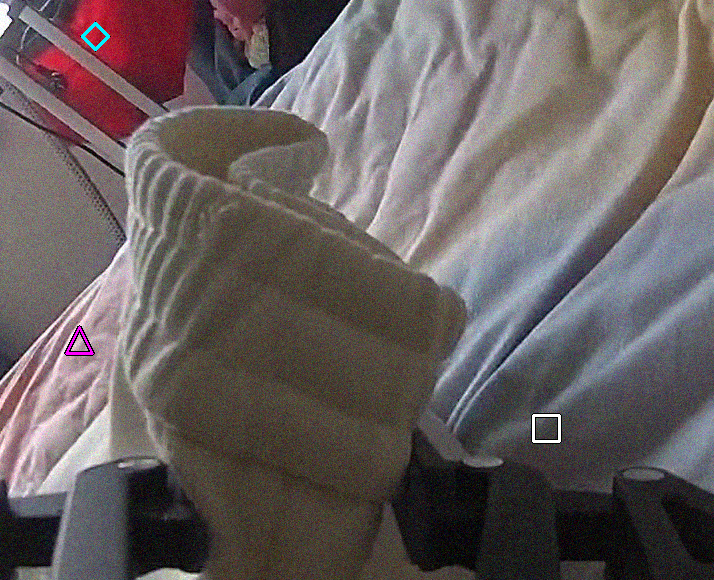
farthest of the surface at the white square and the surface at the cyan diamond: The surface at the cyan diamond
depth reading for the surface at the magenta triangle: 0.663 m
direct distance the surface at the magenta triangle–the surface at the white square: 0.521 m
